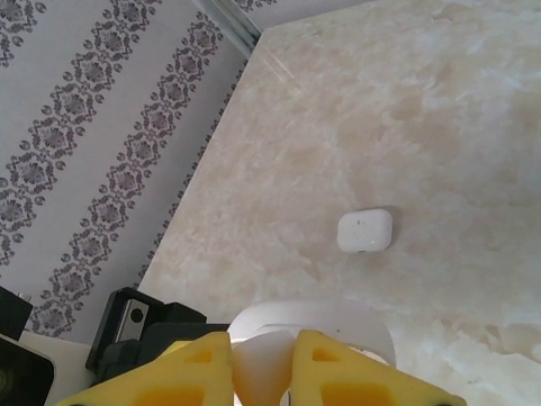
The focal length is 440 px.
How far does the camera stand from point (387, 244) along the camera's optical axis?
44.6cm

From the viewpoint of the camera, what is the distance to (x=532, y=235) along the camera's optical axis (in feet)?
1.224

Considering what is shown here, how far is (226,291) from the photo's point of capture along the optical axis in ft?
1.851

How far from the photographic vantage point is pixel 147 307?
192 millimetres

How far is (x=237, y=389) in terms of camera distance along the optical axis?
0.091m

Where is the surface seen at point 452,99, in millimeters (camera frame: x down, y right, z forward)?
(-114, 200, 484)

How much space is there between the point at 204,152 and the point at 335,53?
0.271m

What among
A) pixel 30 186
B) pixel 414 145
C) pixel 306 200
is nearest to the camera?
pixel 414 145

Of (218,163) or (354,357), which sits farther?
(218,163)

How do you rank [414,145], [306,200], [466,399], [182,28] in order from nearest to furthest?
1. [466,399]
2. [414,145]
3. [306,200]
4. [182,28]

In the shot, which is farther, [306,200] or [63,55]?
[63,55]

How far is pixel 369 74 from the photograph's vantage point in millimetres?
585

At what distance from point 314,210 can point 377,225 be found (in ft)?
0.343

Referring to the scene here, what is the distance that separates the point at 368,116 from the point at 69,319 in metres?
0.540

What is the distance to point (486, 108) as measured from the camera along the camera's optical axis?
1.488 feet

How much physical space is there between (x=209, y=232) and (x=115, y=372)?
48.2cm

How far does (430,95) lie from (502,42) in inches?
3.56

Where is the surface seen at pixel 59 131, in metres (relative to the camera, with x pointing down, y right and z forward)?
(-0.107, -0.313, 0.643)

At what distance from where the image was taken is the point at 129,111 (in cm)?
71.8

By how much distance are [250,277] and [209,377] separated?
483 mm

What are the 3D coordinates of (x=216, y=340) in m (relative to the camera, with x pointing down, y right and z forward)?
(0.027, -0.011, 0.087)

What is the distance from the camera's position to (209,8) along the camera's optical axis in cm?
79.7

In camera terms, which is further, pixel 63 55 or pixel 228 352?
pixel 63 55
